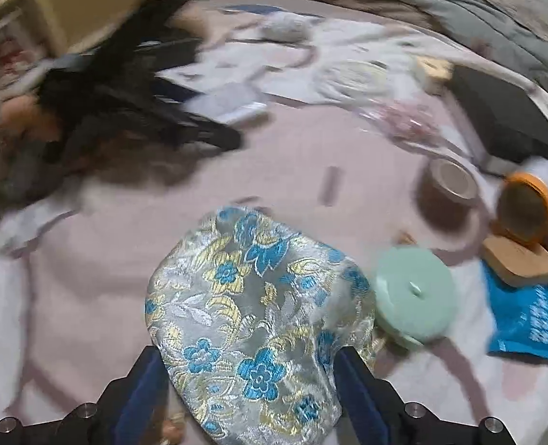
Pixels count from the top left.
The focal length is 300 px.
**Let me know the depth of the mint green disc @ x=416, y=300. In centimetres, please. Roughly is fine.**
Close to 13cm.

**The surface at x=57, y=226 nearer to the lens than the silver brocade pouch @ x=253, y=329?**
No.

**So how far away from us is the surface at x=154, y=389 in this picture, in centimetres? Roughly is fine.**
Looks like 9cm.

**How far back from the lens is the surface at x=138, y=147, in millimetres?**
Somewhere near 239mm.

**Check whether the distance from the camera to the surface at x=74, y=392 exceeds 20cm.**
No.

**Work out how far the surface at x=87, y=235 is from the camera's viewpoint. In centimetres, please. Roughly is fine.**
Roughly 17cm from the viewpoint.

